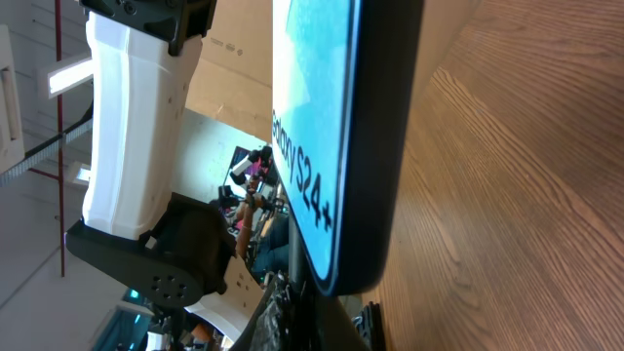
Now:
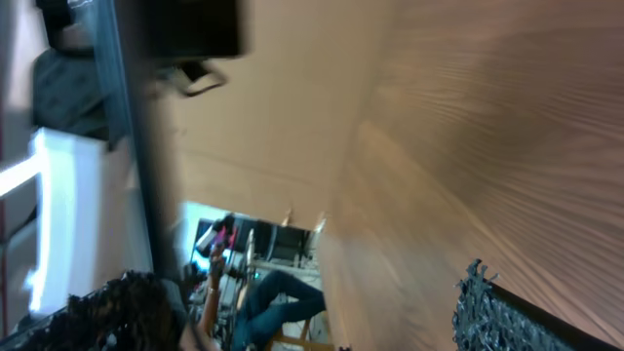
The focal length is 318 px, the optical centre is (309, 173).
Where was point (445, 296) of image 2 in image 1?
[513, 282]
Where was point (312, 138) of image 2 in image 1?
hidden
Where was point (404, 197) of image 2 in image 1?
[480, 164]
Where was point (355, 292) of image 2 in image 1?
[396, 251]
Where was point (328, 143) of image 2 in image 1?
hidden
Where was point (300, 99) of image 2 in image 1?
hidden
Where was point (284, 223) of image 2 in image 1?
hidden
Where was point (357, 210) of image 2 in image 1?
[413, 167]
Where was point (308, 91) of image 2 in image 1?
hidden
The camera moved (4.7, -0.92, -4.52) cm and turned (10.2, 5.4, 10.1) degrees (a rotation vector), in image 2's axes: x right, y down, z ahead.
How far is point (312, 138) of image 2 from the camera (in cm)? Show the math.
Match in image 1: hidden, so can't triangulate
Estimated depth ≈ 84.3 cm
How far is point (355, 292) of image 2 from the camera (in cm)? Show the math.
Match in image 1: (396, 251)
Lens distortion: small
Without the rotation = (396, 251) rotated by (-10.2, -5.4, -10.1) degrees = (386, 297)
Parallax in x = 386 - 355 = 31 px
Pixels from centre = 386 - 309 = 77 px
Depth = (focal length × move right - pixels from centre × move ahead) / parallax = (318 × 4.7 - 77 × (-4.52)) / 31 = (1494.6 - (-348.04)) / 31 = 1842.64 / 31 = 59.4 cm
